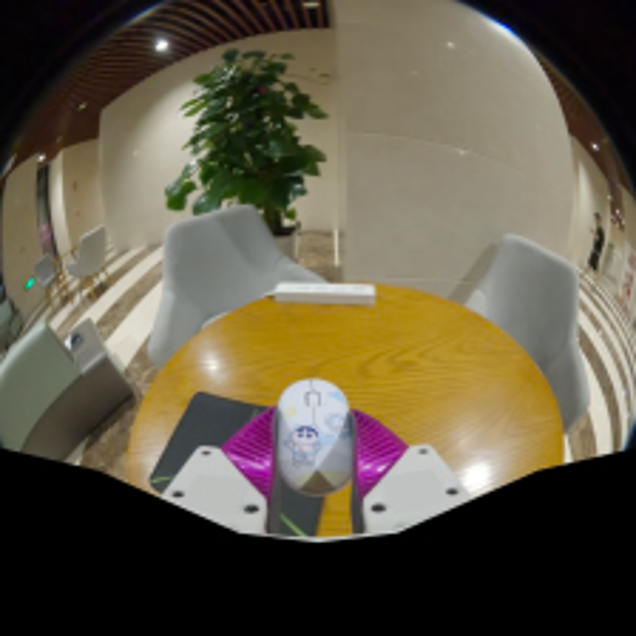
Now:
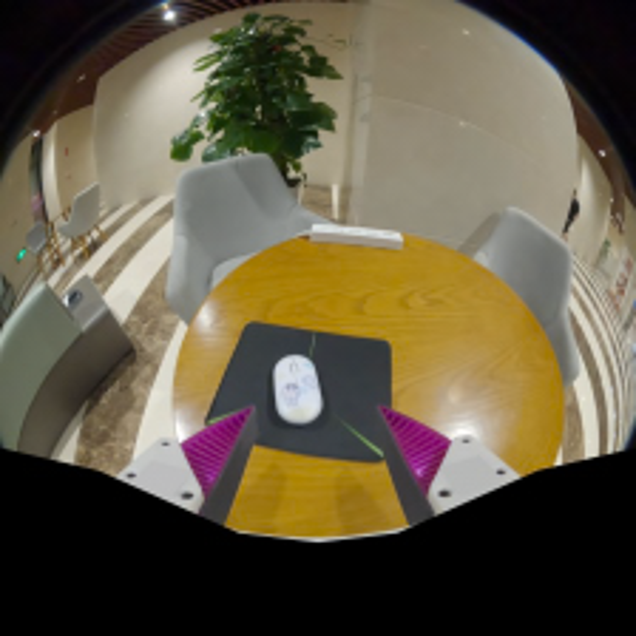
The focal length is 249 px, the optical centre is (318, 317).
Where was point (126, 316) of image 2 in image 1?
[128, 362]
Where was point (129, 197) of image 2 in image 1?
[136, 241]
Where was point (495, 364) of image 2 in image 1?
[472, 436]
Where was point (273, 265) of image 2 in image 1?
[233, 330]
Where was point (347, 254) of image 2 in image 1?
[312, 314]
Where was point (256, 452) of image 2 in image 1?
hidden
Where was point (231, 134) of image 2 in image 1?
[218, 185]
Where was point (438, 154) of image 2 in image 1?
[423, 188]
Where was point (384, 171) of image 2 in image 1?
[367, 215]
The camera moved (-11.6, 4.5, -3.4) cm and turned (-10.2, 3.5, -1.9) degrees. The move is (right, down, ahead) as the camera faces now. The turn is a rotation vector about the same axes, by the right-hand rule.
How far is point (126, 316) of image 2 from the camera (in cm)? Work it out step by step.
Same point in image 1: (128, 362)
Lens distortion: too large to triangulate
Depth ≈ 137.9 cm
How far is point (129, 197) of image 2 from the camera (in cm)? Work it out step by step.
Same point in image 1: (136, 241)
Lens distortion: too large to triangulate
Depth ≈ 304.7 cm
